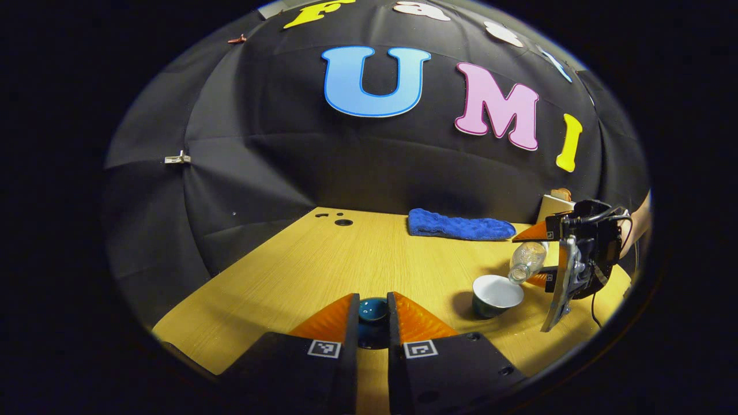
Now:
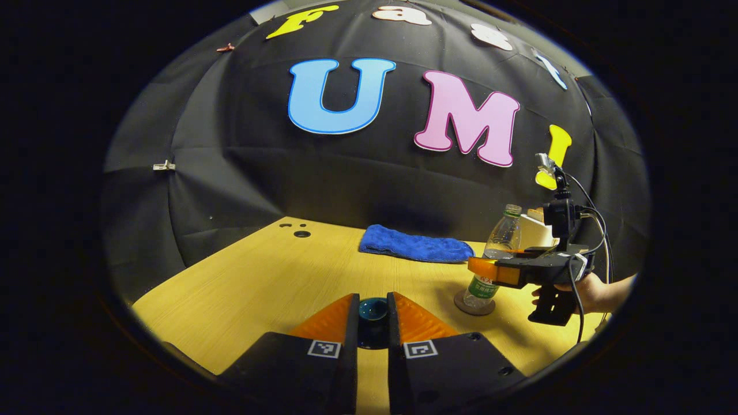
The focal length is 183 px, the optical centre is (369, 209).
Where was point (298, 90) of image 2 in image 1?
[334, 75]
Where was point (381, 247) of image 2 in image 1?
[433, 228]
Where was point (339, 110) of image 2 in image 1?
[381, 94]
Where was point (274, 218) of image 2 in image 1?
[305, 209]
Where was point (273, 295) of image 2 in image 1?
[345, 289]
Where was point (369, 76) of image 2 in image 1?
[407, 64]
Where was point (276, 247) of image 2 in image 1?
[320, 237]
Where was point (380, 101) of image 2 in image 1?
[421, 87]
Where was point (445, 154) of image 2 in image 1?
[482, 138]
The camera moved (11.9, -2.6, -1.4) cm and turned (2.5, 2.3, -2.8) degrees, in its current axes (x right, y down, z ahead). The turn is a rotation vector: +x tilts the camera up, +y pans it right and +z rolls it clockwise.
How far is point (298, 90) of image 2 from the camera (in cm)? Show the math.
In image 1: (334, 75)
Lens distortion: too large to triangulate
Estimated depth ~ 42.9 cm
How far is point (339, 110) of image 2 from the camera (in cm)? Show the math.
In image 1: (381, 94)
Lens distortion: too large to triangulate
Estimated depth ~ 46.5 cm
